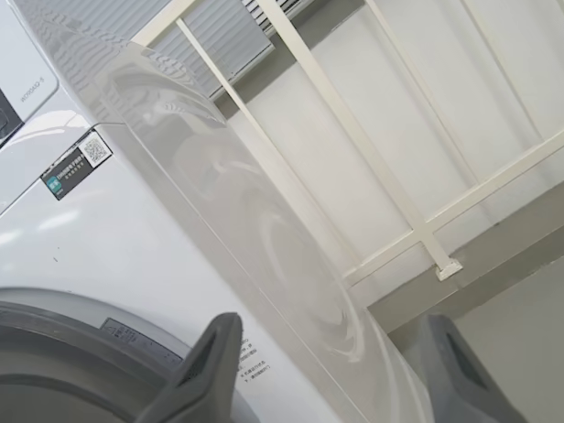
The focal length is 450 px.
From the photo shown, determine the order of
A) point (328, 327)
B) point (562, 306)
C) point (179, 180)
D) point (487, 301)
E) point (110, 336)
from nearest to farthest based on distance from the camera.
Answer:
point (110, 336) → point (179, 180) → point (328, 327) → point (562, 306) → point (487, 301)

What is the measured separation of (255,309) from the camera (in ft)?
1.24

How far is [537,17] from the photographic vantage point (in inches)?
40.78

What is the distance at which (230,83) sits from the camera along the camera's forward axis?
1133 mm

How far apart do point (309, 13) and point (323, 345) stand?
89.4 centimetres

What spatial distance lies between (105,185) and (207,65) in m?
0.81

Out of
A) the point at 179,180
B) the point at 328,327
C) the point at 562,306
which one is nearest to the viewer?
the point at 179,180

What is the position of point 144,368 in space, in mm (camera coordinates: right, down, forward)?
(-102, 117, 336)

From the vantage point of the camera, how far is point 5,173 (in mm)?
381

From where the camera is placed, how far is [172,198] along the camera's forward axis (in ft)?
1.26

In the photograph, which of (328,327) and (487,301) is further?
(487,301)

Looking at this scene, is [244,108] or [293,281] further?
[244,108]

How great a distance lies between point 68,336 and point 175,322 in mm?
79

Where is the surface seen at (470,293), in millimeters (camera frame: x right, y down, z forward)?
(459, 199, 1067)

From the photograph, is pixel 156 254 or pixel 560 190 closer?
pixel 156 254

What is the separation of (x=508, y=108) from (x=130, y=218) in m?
1.02

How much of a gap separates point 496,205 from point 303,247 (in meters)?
0.80

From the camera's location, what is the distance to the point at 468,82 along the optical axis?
1.09 meters

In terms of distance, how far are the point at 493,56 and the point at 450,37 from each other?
0.361 feet

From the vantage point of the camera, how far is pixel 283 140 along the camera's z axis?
3.857ft

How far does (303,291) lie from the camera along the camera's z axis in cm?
51.5

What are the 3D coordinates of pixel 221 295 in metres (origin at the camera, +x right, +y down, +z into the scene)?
(-0.049, 0.067, 0.364)

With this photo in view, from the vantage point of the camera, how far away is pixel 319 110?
1.15 meters
